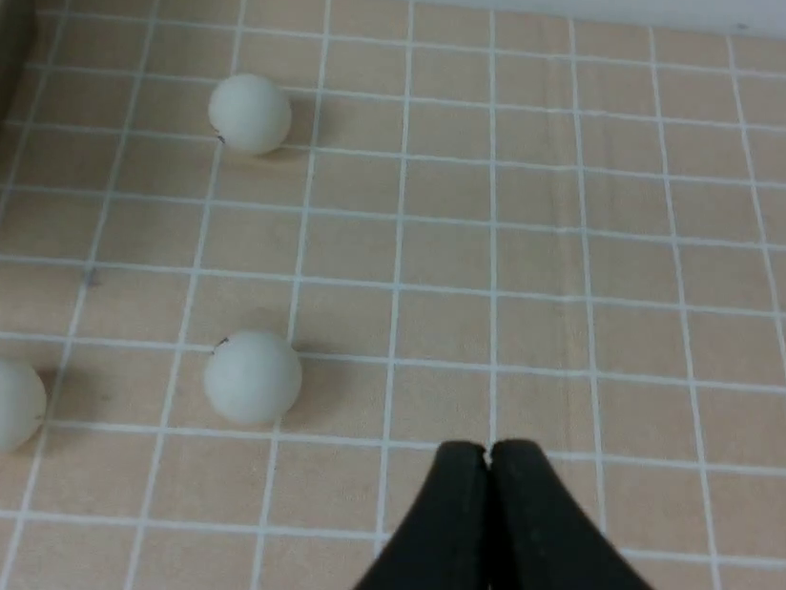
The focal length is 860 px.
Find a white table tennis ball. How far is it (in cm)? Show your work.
Location: (247, 105)
Opposite edges: (208, 114), (290, 114)
Apparent span = 290 - 208 = 82 px
True span ≈ 4.0 cm
Distance = focal length * true span / apparent span = 860 * 4.0 / 82 = 42.0 cm
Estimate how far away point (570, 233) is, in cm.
44.7
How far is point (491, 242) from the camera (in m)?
0.440
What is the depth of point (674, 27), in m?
0.533
